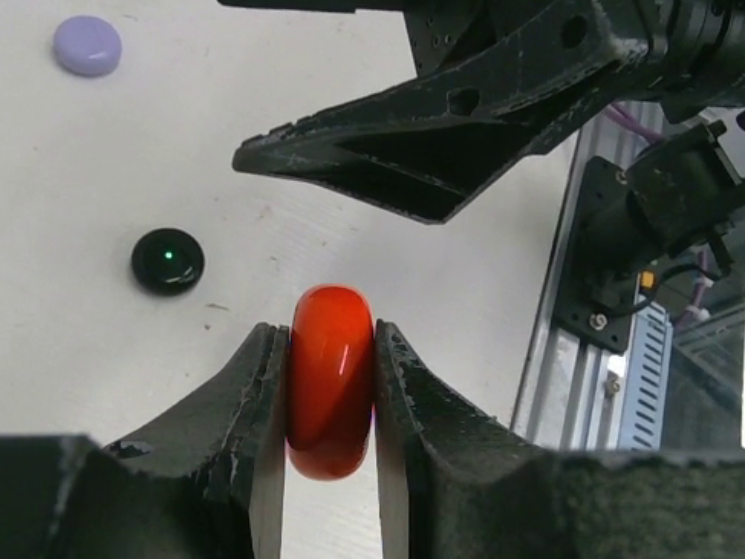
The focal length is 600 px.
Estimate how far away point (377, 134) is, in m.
0.19
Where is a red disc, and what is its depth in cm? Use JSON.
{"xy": [329, 357], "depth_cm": 13.3}
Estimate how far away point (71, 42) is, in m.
0.45
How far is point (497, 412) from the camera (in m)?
0.45
